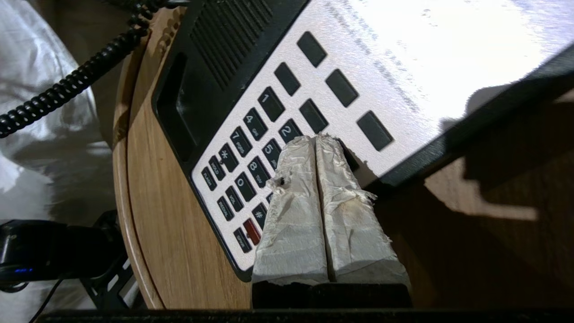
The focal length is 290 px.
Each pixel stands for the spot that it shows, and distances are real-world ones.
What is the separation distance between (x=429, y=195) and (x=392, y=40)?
0.273 ft

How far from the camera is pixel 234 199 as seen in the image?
0.558 ft

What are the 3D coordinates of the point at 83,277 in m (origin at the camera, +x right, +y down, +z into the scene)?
(-0.360, 0.198, 0.507)

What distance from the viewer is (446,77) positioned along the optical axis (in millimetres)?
92

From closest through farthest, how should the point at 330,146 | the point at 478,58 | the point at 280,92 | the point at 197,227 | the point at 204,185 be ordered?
the point at 478,58, the point at 330,146, the point at 280,92, the point at 204,185, the point at 197,227

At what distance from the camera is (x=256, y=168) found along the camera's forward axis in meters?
0.154

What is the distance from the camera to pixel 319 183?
97mm

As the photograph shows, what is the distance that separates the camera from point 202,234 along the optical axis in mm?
249

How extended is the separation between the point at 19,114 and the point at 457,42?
0.301m

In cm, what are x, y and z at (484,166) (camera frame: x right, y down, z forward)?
(9.1, 0.1, 13.1)

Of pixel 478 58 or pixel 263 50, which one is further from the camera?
pixel 263 50

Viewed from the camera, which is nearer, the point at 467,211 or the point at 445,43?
the point at 445,43

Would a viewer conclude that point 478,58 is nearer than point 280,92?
Yes

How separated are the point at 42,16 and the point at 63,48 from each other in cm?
4.0

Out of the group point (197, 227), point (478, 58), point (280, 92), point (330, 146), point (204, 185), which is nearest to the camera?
point (478, 58)

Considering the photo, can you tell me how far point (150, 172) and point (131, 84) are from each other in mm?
90

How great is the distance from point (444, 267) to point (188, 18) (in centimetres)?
19.9

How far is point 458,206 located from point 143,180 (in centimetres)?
27.8

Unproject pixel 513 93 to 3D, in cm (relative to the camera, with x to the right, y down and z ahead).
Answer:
(6.6, -2.1, 8.3)

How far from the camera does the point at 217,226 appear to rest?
190mm

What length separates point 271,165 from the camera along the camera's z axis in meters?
0.146

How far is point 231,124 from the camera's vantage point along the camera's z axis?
162 millimetres

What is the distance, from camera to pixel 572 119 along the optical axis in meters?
0.112
